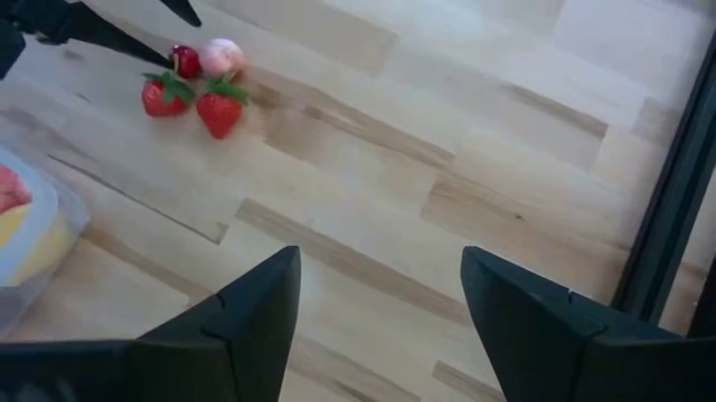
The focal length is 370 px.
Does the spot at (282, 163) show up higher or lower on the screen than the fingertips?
higher
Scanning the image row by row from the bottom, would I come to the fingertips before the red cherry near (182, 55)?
yes
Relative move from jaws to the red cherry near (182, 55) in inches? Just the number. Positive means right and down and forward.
[-5.8, -2.5, 8.2]
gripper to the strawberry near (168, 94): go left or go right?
left
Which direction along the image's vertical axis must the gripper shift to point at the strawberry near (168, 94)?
up
